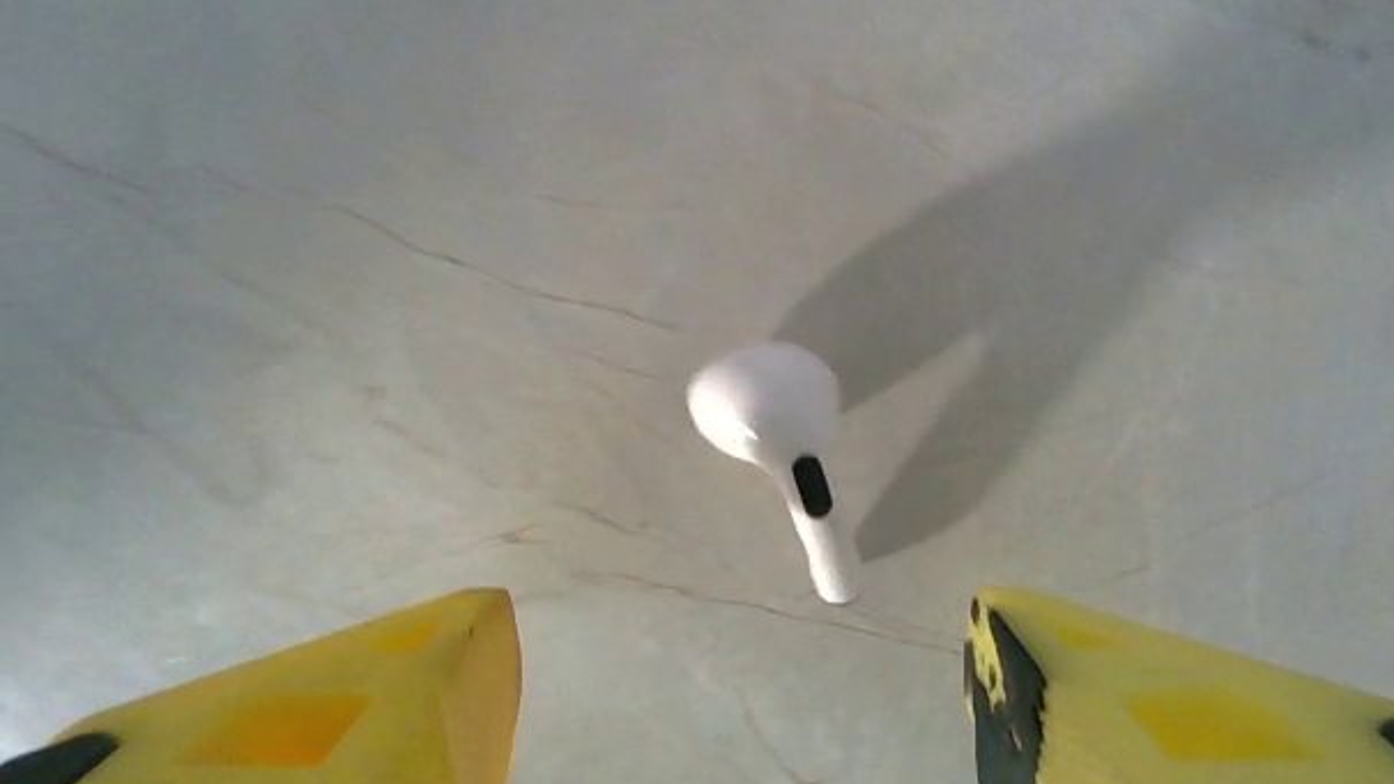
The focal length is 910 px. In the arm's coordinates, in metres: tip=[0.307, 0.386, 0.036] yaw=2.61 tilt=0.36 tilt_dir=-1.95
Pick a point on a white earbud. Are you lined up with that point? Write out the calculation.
White earbud: pixel (764, 405)
Spot straight below the gripper: (747, 561)
Offset right in the picture ≈ 0.003 m
Offset up in the picture ≈ 0.021 m
Picture right, in the arm's axes = (cos(yaw), sin(yaw)) = (cos(2.61), sin(2.61)) = (-0.862, 0.507)
Picture up, in the arm's axes = (-sin(yaw), cos(yaw)) = (-0.507, -0.862)
Move = offset right × picture right + offset up × picture up = 0.003 × (-0.862, 0.507) + 0.021 × (-0.507, -0.862) = (-0.013, -0.017) m
Goal = tip + move = (0.307, 0.386) + (-0.013, -0.017) = (0.294, 0.369) m
Length of the move = √((-0.013)² + (-0.017)²) = 0.021 m
Lined up (within 0.02 m)? 0.021 ≥ 0.02, so no
